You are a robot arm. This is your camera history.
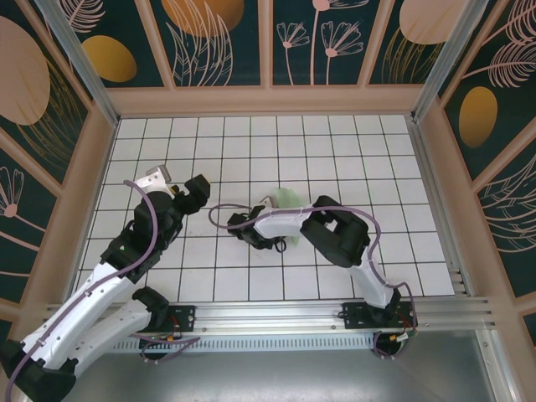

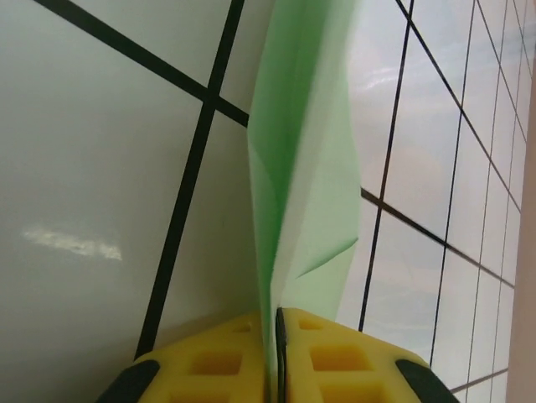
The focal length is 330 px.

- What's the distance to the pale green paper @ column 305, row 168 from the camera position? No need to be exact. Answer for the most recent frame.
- About 5 inches.
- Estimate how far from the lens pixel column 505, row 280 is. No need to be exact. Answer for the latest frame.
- 15 inches.
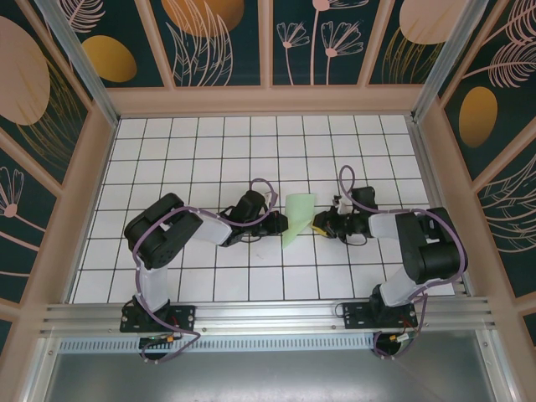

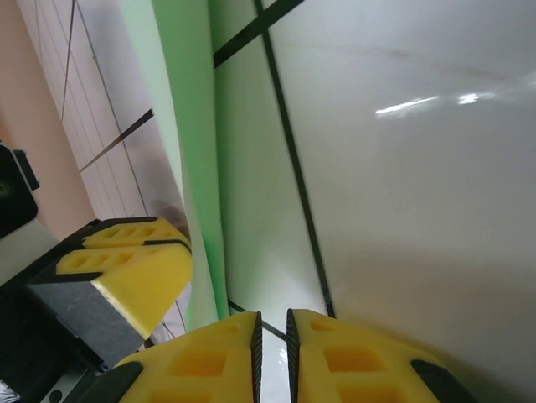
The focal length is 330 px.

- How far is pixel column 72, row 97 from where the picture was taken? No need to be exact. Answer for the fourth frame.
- Approximately 16 inches.
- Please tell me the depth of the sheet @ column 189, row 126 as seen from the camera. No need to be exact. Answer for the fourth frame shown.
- 4 inches or so.
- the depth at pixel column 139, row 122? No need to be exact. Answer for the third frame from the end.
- 3 inches or so.
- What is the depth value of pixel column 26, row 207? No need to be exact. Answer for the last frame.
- 7 inches or so.
